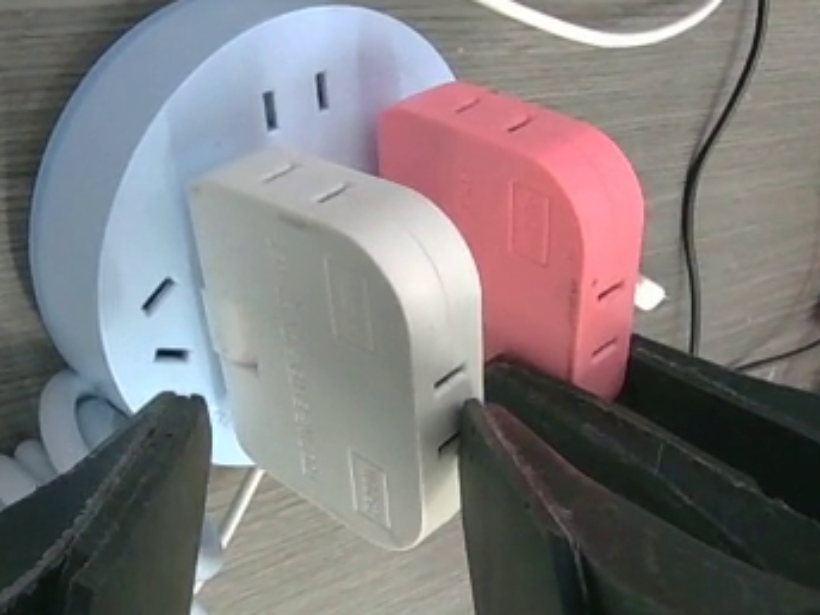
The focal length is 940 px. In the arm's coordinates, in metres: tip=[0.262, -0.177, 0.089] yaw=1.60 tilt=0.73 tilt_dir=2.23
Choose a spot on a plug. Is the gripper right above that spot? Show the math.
Plug: at (337, 280)
Where the gripper would land: (276, 373)
Offset right in the picture ≈ 0.004 m
Offset up in the picture ≈ 0.023 m
Picture right, in the arm's axes = (cos(yaw), sin(yaw)) = (cos(1.60), sin(1.60)) = (-0.029, 1.000)
Picture up, in the arm's axes = (-sin(yaw), cos(yaw)) = (-1.000, -0.029)
Move = offset right · picture right + offset up · picture up = 0.004 · (-0.029, 1.000) + 0.023 · (-1.000, -0.029) = (-0.023, 0.003) m
Goal = tip + move = (0.262, -0.177) + (-0.023, 0.003) = (0.239, -0.174) m
Length of the move = √((-0.023)² + 0.003²) = 0.023 m
Lined up (within 0.02 m)? 0.023 ≥ 0.02, so no
